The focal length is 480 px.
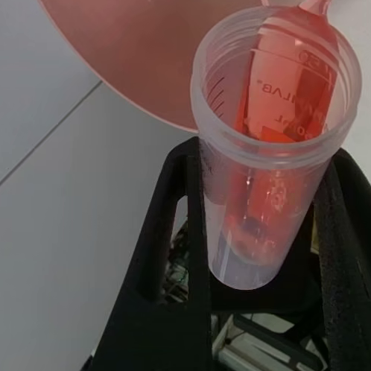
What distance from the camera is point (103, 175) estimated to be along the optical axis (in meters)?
0.545

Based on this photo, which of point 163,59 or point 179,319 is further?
point 163,59

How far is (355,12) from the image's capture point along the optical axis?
0.792 feet

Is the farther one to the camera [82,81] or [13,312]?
[13,312]

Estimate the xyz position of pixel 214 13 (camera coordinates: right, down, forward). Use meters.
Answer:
(0.018, -0.103, 0.283)

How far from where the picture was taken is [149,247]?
94mm

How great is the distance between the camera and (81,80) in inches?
17.13

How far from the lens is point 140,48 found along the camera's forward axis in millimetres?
293

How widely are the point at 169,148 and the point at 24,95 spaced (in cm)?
29.1

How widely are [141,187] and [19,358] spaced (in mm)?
247

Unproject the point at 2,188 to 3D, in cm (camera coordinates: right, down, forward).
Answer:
(-15.3, 0.2, 41.5)

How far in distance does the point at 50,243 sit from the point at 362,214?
45.8 centimetres

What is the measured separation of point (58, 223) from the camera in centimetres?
51.2

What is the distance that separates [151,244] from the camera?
0.094 metres

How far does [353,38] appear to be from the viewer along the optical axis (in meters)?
0.255

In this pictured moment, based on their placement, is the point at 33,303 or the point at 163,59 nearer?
the point at 163,59
